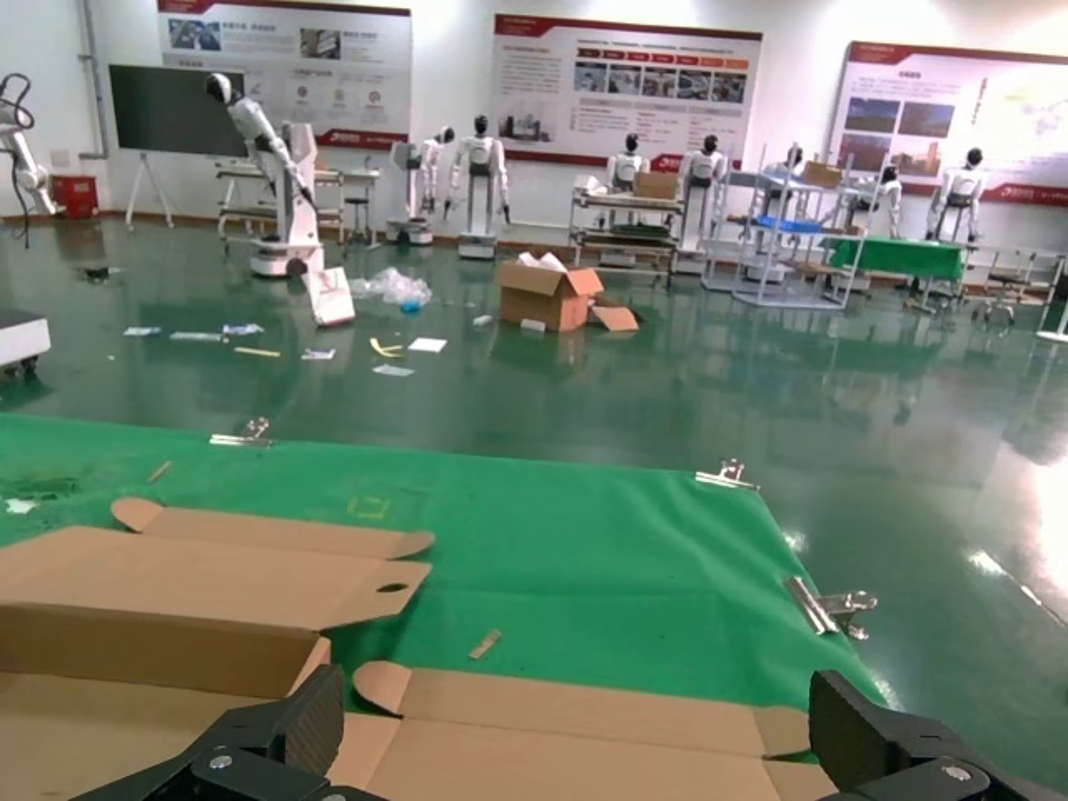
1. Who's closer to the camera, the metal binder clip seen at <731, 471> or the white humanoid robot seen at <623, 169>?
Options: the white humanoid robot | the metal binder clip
the metal binder clip
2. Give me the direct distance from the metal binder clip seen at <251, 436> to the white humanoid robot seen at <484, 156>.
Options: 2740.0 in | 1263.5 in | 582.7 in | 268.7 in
268.7 in
